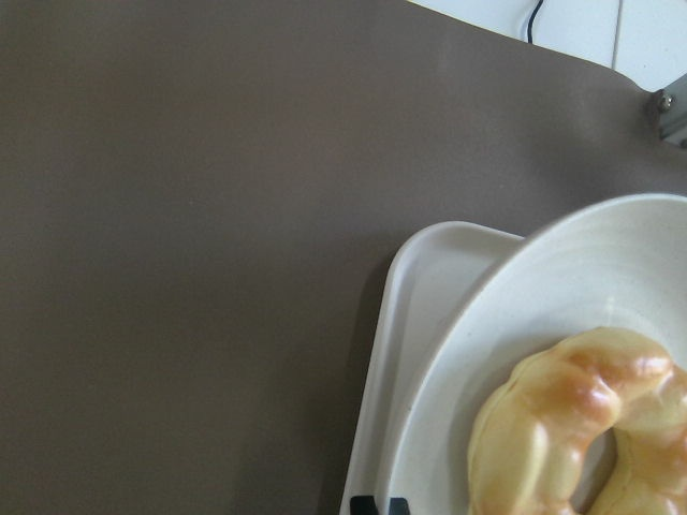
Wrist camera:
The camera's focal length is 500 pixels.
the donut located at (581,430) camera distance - 16 cm.
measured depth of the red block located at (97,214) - Red block not found.
